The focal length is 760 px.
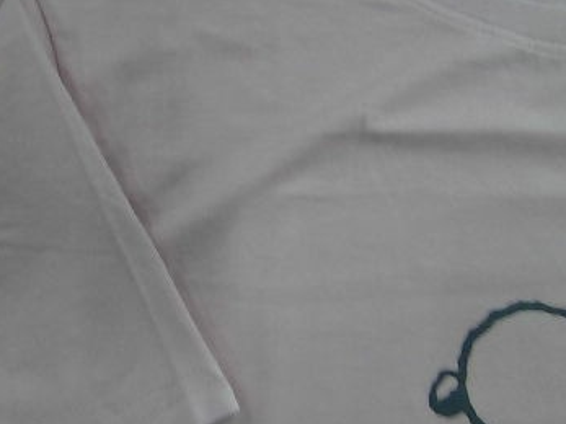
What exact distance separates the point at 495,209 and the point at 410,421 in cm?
8.1

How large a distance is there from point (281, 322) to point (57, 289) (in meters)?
0.079

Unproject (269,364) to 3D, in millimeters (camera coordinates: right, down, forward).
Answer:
(-5, 52, 266)

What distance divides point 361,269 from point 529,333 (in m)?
0.061

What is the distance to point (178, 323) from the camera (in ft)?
0.870

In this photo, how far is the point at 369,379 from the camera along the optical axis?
269 millimetres

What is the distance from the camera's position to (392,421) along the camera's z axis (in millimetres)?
268

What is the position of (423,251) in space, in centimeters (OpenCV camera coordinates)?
(4.9, 1.4, 27.9)

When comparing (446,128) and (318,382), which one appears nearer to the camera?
(318,382)

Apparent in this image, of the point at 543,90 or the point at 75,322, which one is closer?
the point at 75,322

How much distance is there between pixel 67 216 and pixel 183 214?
42mm

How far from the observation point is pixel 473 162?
0.942 feet

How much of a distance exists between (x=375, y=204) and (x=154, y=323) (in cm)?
9.0

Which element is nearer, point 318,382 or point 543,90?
point 318,382

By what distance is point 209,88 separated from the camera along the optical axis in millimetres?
281

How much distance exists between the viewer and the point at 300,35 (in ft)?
0.948

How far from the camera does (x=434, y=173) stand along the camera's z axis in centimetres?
28.5

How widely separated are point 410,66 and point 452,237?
6.6 centimetres

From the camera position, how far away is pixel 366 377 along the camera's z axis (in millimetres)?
269

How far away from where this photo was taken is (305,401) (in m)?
0.265

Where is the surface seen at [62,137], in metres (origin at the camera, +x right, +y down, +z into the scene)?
(-0.081, -0.027, 0.272)
